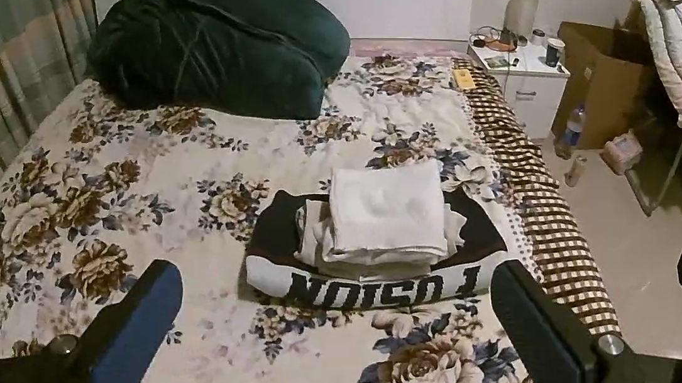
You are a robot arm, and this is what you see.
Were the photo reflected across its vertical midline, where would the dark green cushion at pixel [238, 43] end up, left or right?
Right
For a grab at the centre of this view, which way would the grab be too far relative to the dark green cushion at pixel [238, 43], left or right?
Right
